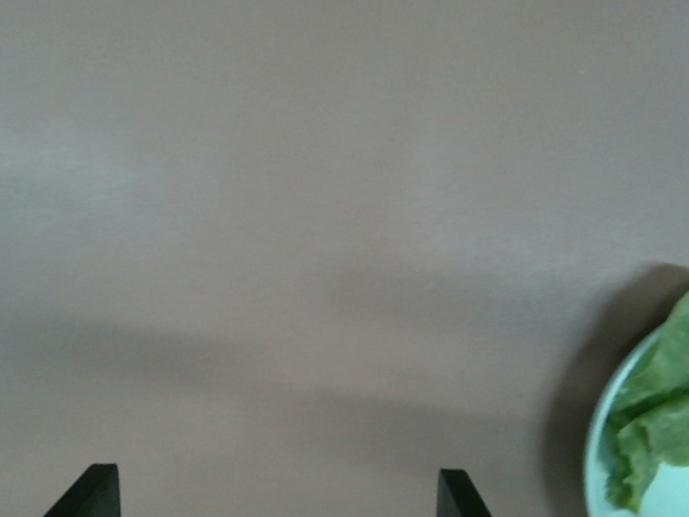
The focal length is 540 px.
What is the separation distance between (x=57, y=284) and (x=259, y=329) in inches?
4.33

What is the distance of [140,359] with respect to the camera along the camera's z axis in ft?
0.935

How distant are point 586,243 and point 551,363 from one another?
7.0cm

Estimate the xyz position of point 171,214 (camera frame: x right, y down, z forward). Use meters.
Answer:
(-0.092, -0.023, 0.285)

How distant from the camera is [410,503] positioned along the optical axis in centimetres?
30.0

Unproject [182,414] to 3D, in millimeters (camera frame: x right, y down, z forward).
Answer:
(-89, 86, 288)

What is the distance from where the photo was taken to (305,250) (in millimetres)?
293

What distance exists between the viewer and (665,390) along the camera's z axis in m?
0.298

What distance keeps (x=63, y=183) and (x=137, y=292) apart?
69mm

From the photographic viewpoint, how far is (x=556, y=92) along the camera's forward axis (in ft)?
1.000

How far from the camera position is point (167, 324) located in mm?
286

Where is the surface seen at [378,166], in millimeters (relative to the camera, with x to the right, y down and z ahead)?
(18, -49, 296)

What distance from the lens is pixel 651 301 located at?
1.031 ft

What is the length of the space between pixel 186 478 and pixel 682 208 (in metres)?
0.316

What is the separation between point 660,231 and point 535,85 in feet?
0.354

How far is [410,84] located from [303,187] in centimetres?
7.9

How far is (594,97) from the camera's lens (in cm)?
30.7

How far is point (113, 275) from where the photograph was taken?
28.3 centimetres
